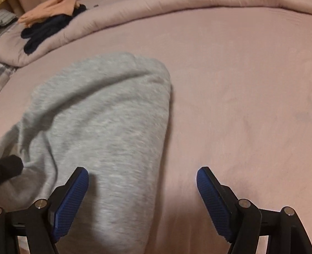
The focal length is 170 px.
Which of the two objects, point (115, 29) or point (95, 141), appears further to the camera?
point (115, 29)

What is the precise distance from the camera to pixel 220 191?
0.084 m

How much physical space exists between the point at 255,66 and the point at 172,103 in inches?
6.39

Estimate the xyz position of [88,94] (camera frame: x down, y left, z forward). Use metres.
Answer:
(-0.035, 0.073, 0.175)

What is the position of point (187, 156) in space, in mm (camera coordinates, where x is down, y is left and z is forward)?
(31, -34, 179)

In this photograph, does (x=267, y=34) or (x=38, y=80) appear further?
(x=38, y=80)

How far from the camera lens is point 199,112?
8.23 inches

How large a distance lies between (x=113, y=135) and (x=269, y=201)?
0.518 feet

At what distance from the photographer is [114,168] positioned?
0.125 m

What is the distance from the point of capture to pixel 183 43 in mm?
338

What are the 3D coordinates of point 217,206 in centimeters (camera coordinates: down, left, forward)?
(4.1, -3.2, 7.9)

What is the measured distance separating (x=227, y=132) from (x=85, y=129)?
14.9cm

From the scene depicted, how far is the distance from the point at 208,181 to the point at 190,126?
0.109 metres

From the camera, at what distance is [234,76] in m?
0.240

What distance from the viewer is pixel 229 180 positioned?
0.150m

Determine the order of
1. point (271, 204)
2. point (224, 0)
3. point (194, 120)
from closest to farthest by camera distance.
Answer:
point (271, 204), point (194, 120), point (224, 0)

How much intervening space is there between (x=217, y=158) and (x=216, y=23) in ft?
1.232

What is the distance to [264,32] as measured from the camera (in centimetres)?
30.9

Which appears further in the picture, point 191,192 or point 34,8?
point 34,8

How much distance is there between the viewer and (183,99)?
0.229m

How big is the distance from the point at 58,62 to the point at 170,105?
469 mm

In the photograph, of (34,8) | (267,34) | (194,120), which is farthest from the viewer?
(34,8)

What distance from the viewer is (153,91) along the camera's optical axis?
0.184 m
